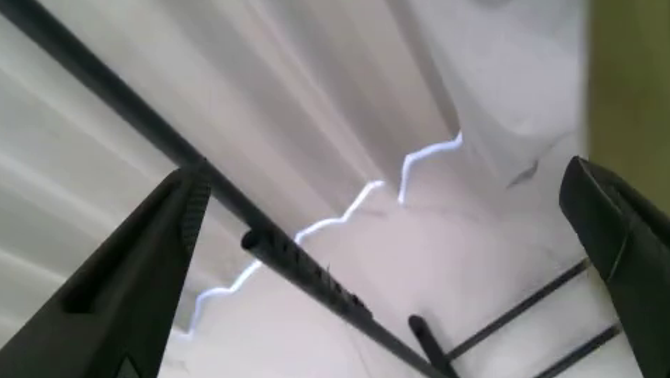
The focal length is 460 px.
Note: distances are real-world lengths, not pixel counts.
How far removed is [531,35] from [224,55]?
686 mm

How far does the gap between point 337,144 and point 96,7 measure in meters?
0.670

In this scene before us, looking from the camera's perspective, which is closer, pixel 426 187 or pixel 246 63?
pixel 246 63

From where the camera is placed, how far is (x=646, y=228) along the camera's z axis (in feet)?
0.379

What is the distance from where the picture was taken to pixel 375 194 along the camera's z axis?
1.441 m

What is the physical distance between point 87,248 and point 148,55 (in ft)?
1.664

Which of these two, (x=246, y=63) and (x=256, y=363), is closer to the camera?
(x=246, y=63)

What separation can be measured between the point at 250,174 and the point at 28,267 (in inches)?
22.06

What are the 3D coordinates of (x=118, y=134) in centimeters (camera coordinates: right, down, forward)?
(-46.0, -11.7, 98.1)

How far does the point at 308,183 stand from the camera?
1.332 meters

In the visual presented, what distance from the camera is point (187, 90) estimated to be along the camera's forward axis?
3.386 ft

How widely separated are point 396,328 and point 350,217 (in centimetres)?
40.9

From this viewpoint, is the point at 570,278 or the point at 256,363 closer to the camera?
the point at 570,278

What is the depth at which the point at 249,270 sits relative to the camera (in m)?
1.452

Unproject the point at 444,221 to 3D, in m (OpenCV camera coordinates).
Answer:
(0.311, 0.091, 1.257)

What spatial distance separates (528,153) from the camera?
0.638 meters

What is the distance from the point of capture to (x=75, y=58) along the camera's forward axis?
0.970 ft

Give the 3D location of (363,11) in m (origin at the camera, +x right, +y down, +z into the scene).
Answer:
(0.068, -0.406, 1.031)

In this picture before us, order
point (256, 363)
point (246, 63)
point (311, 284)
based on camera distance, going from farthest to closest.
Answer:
point (256, 363), point (246, 63), point (311, 284)

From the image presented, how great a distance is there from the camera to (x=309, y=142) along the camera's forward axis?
4.093 ft

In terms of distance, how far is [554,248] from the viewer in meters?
1.062

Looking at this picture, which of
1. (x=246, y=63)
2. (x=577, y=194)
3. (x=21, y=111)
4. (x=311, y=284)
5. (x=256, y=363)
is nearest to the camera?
(x=577, y=194)

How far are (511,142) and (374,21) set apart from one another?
1.811ft
